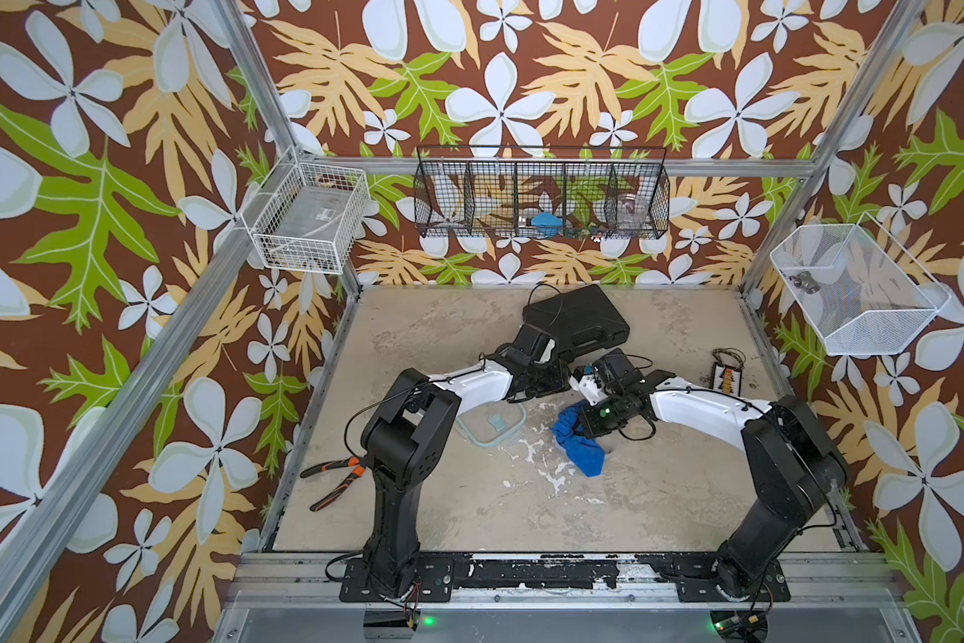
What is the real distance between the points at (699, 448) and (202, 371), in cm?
97.7
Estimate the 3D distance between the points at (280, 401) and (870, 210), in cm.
129.0
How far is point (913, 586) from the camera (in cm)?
71.7
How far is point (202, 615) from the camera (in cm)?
68.5
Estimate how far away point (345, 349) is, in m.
1.10
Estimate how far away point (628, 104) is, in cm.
85.7
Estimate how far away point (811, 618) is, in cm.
72.6
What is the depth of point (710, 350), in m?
1.08
